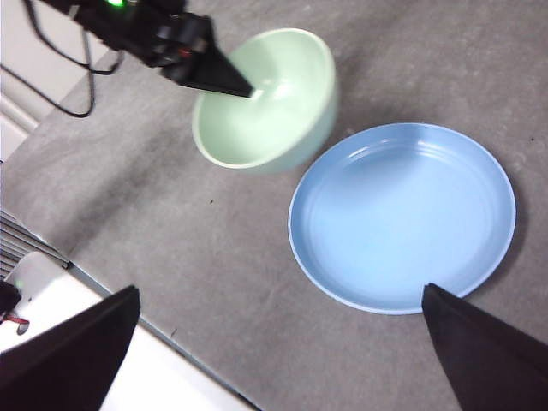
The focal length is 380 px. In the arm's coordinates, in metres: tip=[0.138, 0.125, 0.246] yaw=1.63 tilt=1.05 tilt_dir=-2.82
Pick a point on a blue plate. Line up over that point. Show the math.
Blue plate: pixel (406, 207)
Where the gripper would land: (403, 407)
Offset right in the picture ≈ 0.035 m
Offset up in the picture ≈ 0.169 m
Picture right, in the arm's axes = (cos(yaw), sin(yaw)) = (cos(1.63), sin(1.63)) = (-0.059, 0.998)
Picture up, in the arm's axes = (-sin(yaw), cos(yaw)) = (-0.998, -0.059)
Move = offset right × picture right + offset up × picture up = 0.035 × (-0.059, 0.998) + 0.169 × (-0.998, -0.059) = (-0.171, 0.025) m
Target = tip + move = (0.138, 0.125) + (-0.171, 0.025) = (-0.033, 0.150) m
Length of the move = √((-0.171)² + 0.025²) = 0.173 m
Lined up to begin with (within 0.02 m)? 0.173 ≥ 0.02, so no
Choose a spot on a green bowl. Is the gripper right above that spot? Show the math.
Green bowl: pixel (269, 132)
Where the gripper would land: (403, 407)
Offset right in the picture ≈ -0.076 m
Offset up in the picture ≈ 0.240 m
Picture right, in the arm's axes = (cos(yaw), sin(yaw)) = (cos(1.63), sin(1.63)) = (-0.059, 0.998)
Picture up, in the arm's axes = (-sin(yaw), cos(yaw)) = (-0.998, -0.059)
Move = offset right × picture right + offset up × picture up = -0.076 × (-0.059, 0.998) + 0.240 × (-0.998, -0.059) = (-0.235, -0.090) m
Target = tip + move = (0.138, 0.125) + (-0.235, -0.090) = (-0.097, 0.035) m
Length of the move = √((-0.235)² + (-0.090)²) = 0.252 m
Lined up (within 0.02 m)? 0.252 ≥ 0.02, so no
